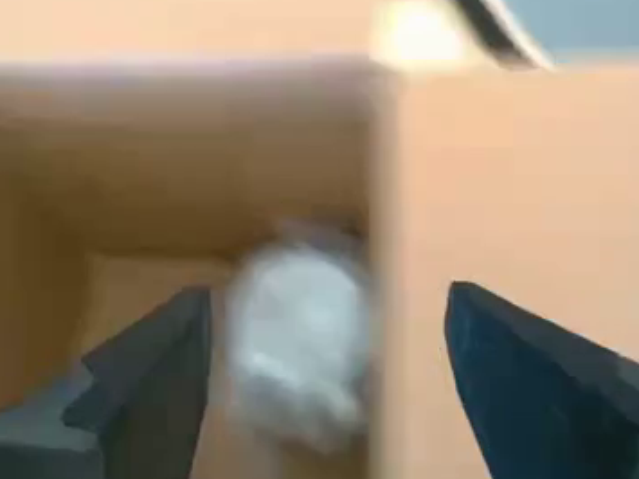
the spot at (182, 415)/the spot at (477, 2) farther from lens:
the spot at (477, 2)
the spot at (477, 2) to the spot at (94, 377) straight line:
62.7 centimeters
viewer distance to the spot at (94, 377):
6.7 centimeters
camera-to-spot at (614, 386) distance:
7.0 centimeters
